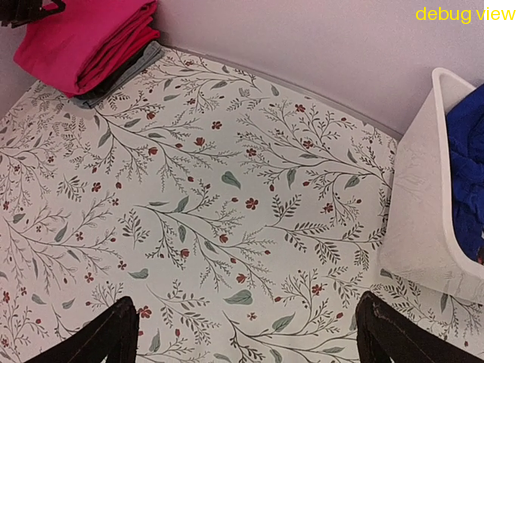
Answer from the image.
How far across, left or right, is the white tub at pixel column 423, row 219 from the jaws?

17.7 centimetres to the right

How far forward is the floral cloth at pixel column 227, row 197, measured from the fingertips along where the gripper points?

24.4 centimetres

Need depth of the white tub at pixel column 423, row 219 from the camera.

20.9 centimetres

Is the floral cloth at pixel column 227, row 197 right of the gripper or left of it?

left

